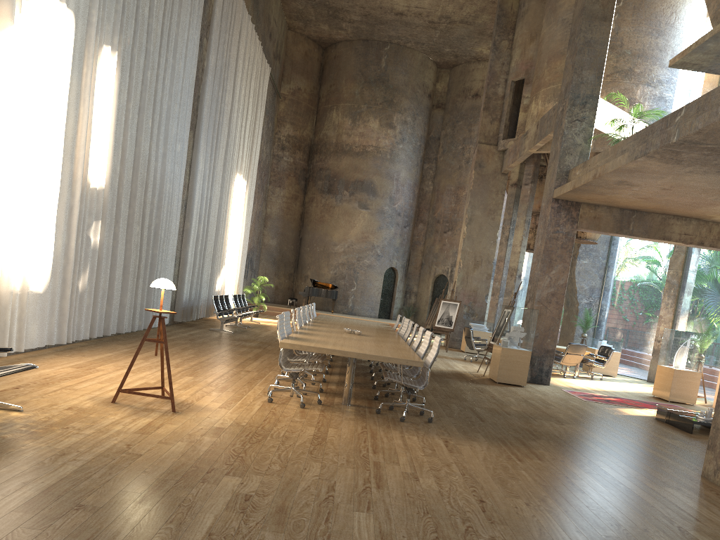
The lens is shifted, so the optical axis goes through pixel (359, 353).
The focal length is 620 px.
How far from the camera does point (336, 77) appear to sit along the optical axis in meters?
26.0

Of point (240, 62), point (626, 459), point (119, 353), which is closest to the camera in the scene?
point (626, 459)

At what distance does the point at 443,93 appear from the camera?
89.6 feet

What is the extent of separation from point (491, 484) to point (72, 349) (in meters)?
6.66

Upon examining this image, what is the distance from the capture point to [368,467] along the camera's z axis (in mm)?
5136

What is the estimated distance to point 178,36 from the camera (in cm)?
1181

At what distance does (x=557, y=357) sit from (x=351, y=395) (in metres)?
9.21

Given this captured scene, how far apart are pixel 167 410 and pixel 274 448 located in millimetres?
1474

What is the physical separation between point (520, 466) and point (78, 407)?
419cm

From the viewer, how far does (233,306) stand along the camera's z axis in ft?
68.8

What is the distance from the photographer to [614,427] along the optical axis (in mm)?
8938

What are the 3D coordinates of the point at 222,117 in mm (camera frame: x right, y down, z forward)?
(-3596, -6168, 16165)

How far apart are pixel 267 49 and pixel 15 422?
20.1 m

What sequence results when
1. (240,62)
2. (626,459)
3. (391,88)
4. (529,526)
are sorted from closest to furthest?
(529,526), (626,459), (240,62), (391,88)

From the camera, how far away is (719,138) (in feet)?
24.5

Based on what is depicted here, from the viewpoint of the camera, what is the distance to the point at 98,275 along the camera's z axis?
32.1ft

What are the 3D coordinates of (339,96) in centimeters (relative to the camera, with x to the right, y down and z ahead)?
(-84, -1074, 2584)

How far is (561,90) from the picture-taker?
13.1m

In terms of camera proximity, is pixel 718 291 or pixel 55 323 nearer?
pixel 55 323

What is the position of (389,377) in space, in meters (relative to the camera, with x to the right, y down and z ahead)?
(0.35, 0.28, 7.22)

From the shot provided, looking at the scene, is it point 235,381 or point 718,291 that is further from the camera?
point 718,291

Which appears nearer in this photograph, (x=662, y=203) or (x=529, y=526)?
(x=529, y=526)

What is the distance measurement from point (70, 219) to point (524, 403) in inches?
290
